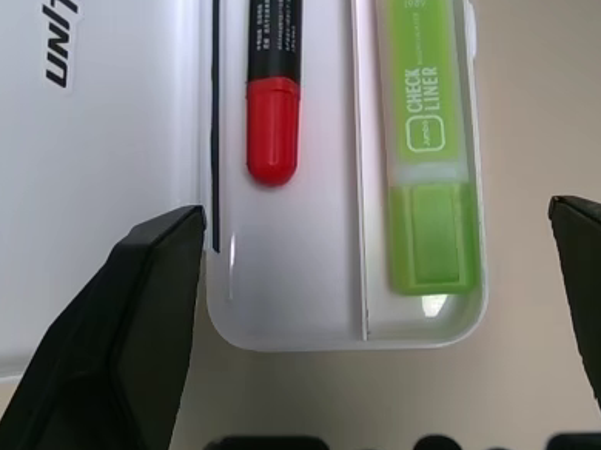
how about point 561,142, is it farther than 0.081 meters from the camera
Yes

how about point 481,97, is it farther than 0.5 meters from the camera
No

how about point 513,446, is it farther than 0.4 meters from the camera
No

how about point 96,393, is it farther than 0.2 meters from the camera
No

